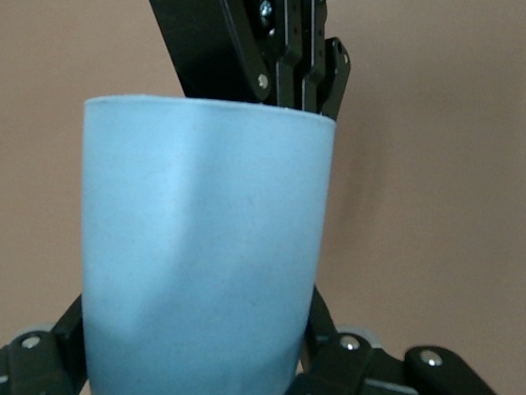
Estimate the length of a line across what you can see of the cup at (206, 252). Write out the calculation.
Actual size ≈ 7.3 cm
Edges: (82, 250), (318, 254)
Size in the image = sqrt((318 - 82)^2 + (254 - 250)^2) = 236 px
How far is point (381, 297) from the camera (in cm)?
41.8
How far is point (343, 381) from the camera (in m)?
0.090
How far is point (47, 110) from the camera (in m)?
0.482
